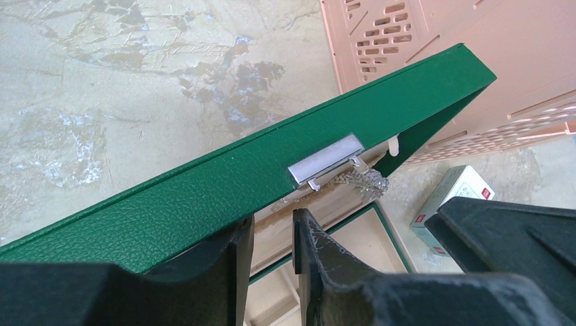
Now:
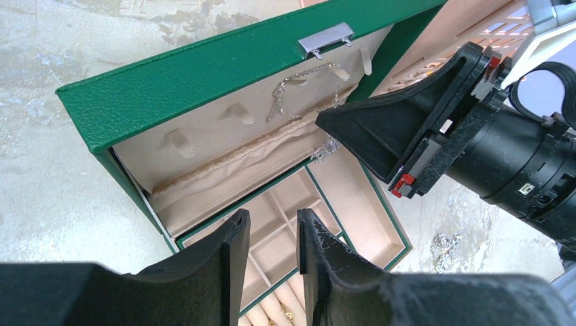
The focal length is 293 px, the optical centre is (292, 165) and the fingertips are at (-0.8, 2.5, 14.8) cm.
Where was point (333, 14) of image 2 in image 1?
[343, 117]
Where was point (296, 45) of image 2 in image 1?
[286, 172]
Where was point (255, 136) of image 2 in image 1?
[262, 217]
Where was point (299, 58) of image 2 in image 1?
[290, 188]
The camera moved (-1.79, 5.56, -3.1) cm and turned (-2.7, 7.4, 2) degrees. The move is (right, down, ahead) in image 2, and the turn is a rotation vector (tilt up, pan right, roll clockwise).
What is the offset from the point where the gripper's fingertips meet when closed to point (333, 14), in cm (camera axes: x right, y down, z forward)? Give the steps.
Match in image 1: (343, 117)
Lens distortion: small
Without the rotation = (343, 117) rotated by (2.7, -7.4, -2) degrees = (303, 102)
Shift in y = 102 - 14 = 88 px
Pixels from centre = 102 - 165 = -63 px
Depth = (focal length * move down - pixels from centre * move ahead) / shift = (293 * 5.56 - (-63) * (-3.1)) / 88 = (1629.08 - 195.3) / 88 = 1433.78 / 88 = 16.3 cm
Right of the camera = (x - centre x) * depth / focal length = (333 - 292) * 16.3 / 293 = 2.3 cm
Down from the camera = (y - centre y) * depth / focal length = (14 - 165) * 16.3 / 293 = -8.4 cm
From the fingertips = (right, down, depth) - fingertips = (2.3, -8.4, 16.3) - (-0.8, 2.5, 14.8) = (3.1, -10.9, 1.5) cm
Between the fingers? no
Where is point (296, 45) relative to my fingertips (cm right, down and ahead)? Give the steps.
Match in image 1: (286, 172)
Lens distortion: small
Without the rotation = (286, 172) rotated by (2.7, -7.4, -2) degrees = (248, 159)
Shift in y = 159 - 45 = 114 px
Pixels from centre = 159 - 165 = -6 px
Depth = (focal length * move down - pixels from centre * move ahead) / shift = (293 * 5.56 - (-6) * (-3.1)) / 114 = (1629.08 - 18.6) / 114 = 1610.48 / 114 = 14.1 cm
Right of the camera = (x - centre x) * depth / focal length = (296 - 292) * 14.1 / 293 = 0.2 cm
Down from the camera = (y - centre y) * depth / focal length = (45 - 165) * 14.1 / 293 = -5.8 cm
From the fingertips = (right, down, depth) - fingertips = (0.2, -5.8, 14.1) - (-0.8, 2.5, 14.8) = (1.0, -8.3, -0.7) cm
Between the fingers? no
